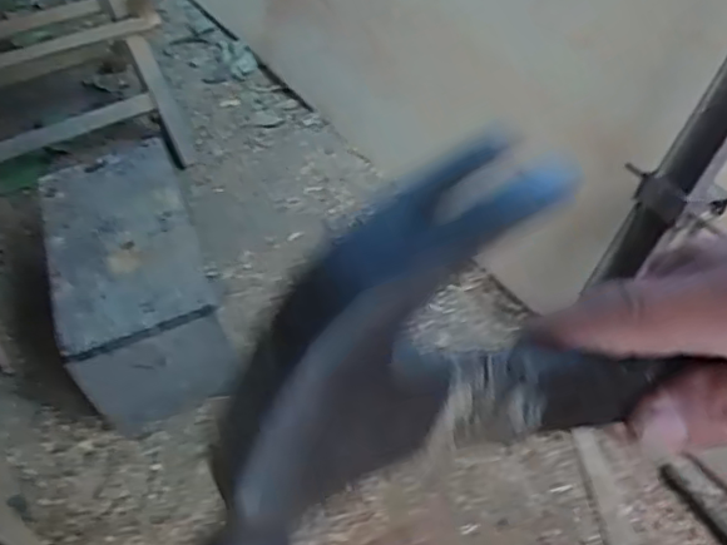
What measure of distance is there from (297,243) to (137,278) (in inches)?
12.93

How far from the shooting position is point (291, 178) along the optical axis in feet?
4.38

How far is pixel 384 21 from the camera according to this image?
42.86 inches

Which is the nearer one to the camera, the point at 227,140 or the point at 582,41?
the point at 582,41

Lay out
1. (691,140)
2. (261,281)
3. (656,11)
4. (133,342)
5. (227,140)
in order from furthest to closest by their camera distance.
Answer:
(227,140), (261,281), (656,11), (133,342), (691,140)

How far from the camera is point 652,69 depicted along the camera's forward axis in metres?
1.05

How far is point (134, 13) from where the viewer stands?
136.4cm

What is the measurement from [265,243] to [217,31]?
90.8 centimetres

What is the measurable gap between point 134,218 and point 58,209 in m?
0.12

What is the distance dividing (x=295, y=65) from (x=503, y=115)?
654 mm

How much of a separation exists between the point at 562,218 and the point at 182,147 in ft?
2.47

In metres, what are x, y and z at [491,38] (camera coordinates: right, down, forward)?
(0.186, -0.339, 1.055)

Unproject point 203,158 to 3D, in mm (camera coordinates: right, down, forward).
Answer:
(-302, -216, 1411)

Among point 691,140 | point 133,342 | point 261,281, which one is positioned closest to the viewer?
point 691,140

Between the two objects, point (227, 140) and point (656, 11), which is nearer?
point (656, 11)

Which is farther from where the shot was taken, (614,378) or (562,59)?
(562,59)

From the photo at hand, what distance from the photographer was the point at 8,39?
54.75 inches

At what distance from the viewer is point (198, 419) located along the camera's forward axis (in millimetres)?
998

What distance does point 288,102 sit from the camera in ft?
5.23

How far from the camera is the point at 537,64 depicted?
1067 millimetres

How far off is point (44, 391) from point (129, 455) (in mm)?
158

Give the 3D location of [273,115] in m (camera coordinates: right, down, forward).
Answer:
(-0.186, -0.325, 1.537)

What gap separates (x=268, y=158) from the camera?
1.40 metres
